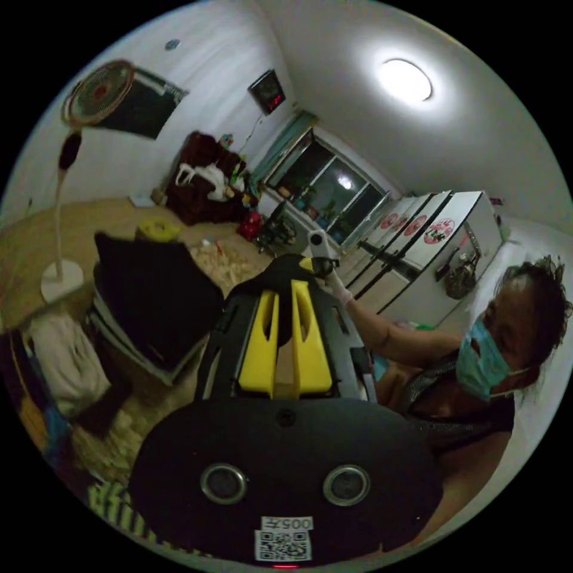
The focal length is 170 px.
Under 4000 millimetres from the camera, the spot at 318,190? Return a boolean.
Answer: true
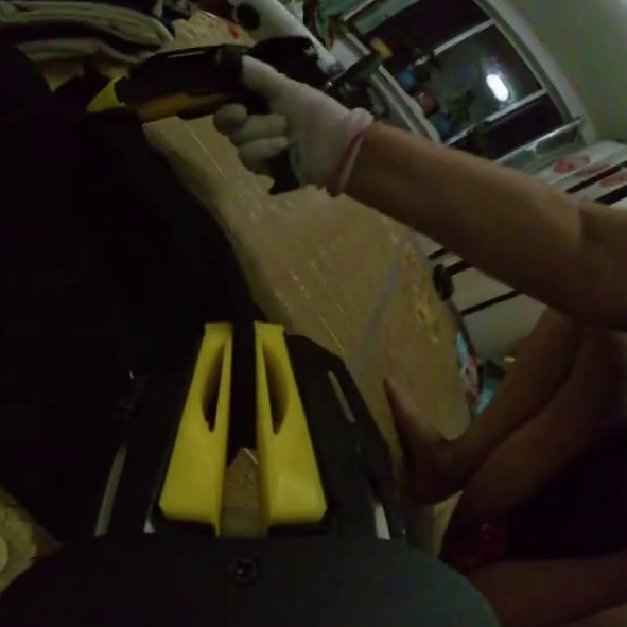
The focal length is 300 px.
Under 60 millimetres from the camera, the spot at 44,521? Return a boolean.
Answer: false
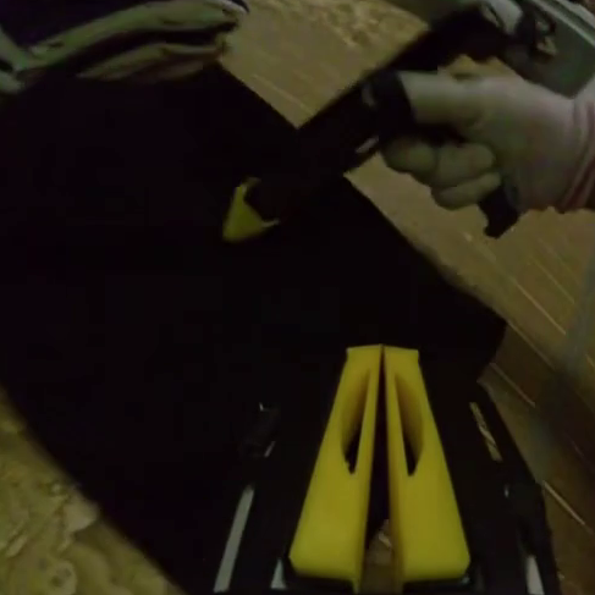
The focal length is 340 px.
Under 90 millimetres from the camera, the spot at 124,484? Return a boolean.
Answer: false
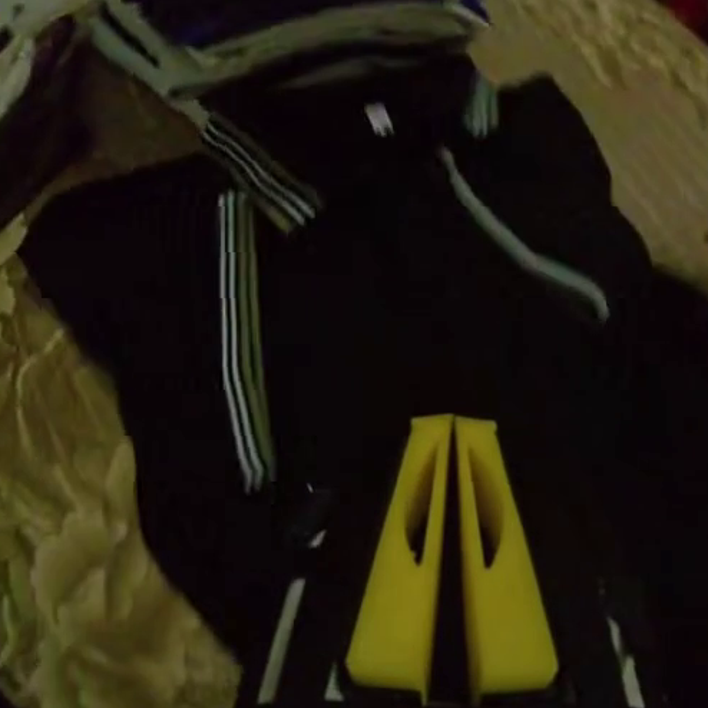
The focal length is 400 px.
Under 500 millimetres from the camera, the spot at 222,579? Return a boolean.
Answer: true
